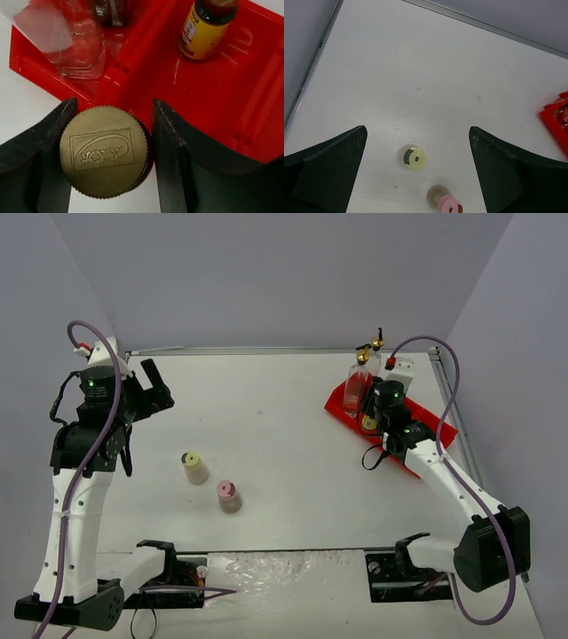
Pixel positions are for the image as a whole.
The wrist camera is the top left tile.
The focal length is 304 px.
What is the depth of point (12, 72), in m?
0.367
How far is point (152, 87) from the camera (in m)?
0.345
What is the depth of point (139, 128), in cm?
8.8
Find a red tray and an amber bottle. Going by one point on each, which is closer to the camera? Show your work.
Red tray: at (255, 103), depth ≈ 25.9 cm
Amber bottle: at (103, 150), depth ≈ 8.6 cm
Comparison: 8.6 < 25.9
Closer to the camera: amber bottle
